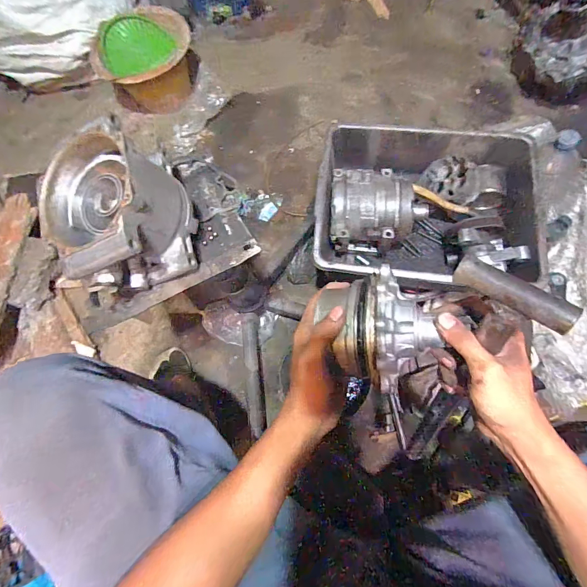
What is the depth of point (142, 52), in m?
0.881
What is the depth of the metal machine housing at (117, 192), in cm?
37.2
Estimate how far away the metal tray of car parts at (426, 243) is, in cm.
66.8
